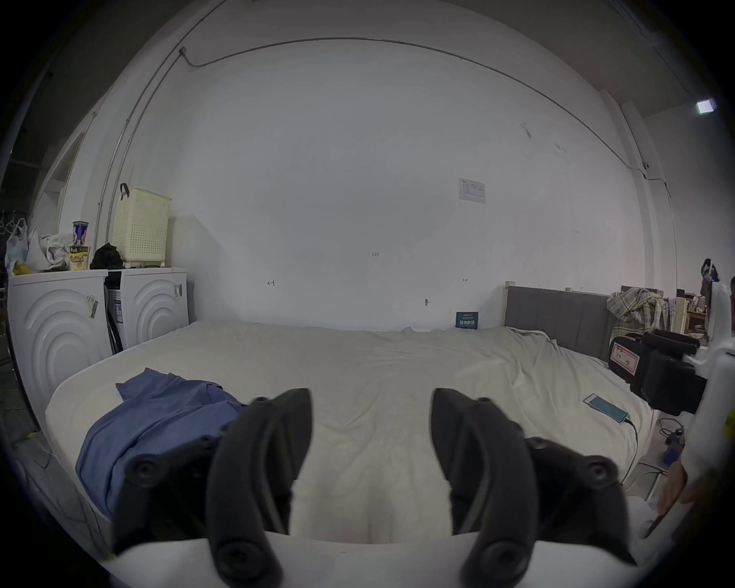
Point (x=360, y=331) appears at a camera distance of 1.2 meters.
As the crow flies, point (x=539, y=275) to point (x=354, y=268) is 1.5 meters.
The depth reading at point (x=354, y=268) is 1.3 meters.
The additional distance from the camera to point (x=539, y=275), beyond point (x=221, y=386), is 0.9 meters.
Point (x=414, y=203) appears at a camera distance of 1.3 meters.
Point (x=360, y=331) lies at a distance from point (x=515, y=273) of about 1.2 meters.
